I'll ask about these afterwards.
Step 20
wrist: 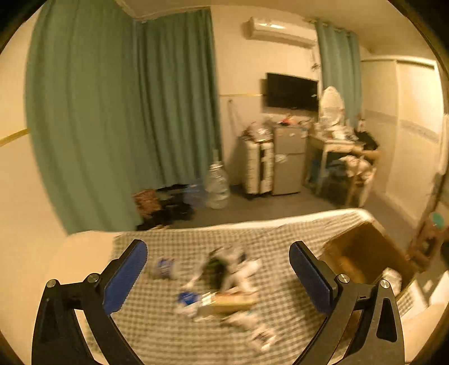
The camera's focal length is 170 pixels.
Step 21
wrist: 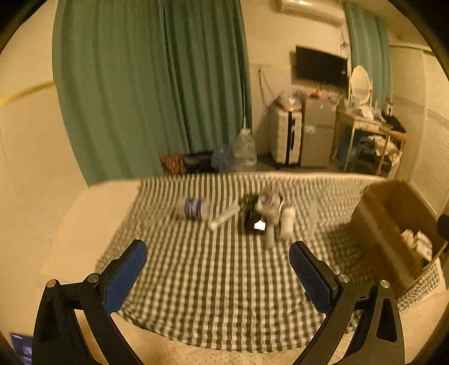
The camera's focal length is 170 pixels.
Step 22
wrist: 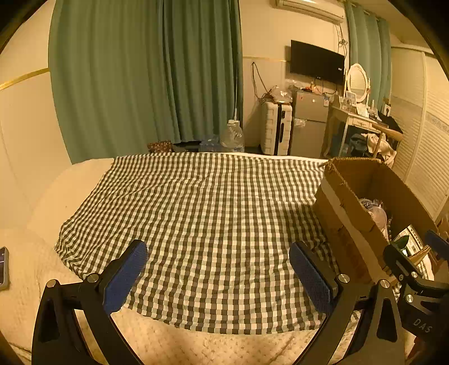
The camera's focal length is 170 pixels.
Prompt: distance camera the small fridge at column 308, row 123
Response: 1498 mm

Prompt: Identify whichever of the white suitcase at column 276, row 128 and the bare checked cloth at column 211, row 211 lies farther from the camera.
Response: the white suitcase

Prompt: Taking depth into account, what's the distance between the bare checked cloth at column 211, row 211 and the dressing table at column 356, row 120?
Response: 1913 mm

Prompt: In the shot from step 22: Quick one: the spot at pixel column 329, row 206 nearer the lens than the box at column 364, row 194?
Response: yes

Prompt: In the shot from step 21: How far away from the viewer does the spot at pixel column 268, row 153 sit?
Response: 2098 mm

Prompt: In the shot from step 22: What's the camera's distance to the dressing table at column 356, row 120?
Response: 1282 mm

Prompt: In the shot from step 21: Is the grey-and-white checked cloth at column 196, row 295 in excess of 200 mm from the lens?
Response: yes

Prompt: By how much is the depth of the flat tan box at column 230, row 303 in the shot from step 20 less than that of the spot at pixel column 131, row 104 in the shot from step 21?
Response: 674 mm

